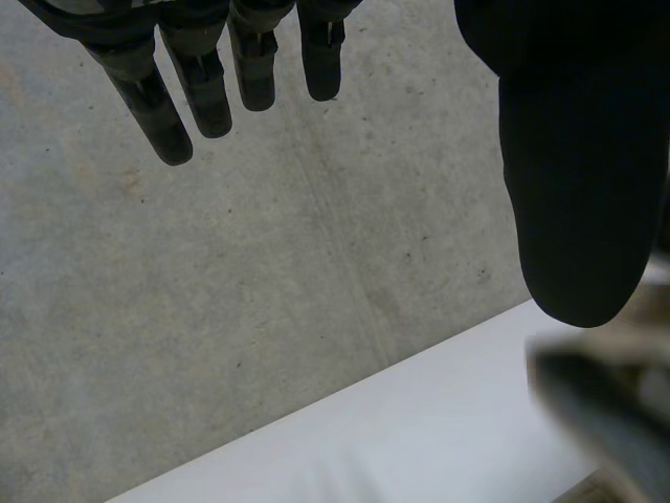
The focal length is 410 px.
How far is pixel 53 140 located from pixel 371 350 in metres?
0.549

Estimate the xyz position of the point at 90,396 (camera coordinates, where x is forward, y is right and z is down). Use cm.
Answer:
(57.1, -34.4, 19.9)

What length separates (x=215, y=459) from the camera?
1.864ft

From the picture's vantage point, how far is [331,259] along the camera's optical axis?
0.640 meters

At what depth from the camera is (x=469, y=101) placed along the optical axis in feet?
2.255

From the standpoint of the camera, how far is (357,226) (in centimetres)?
64.8

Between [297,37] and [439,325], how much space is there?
20.01 inches

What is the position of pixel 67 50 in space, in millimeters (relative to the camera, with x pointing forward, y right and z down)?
(568, -375, -285)

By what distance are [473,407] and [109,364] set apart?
1.607 ft

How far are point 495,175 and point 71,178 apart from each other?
65.3cm

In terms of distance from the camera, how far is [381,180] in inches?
25.85

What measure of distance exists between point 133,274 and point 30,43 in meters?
0.343

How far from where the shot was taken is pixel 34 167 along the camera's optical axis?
0.559 m

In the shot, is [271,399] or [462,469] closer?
[462,469]

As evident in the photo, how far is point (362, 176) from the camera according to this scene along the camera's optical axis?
65.1 cm

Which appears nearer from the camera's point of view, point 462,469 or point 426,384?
point 462,469

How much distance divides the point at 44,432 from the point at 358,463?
44.2 centimetres

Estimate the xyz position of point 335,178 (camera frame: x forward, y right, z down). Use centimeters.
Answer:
(64.2, -0.1, -11.9)

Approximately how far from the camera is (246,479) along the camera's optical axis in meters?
0.489

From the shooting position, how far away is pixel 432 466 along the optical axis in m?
0.393

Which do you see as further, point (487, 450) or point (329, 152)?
point (329, 152)
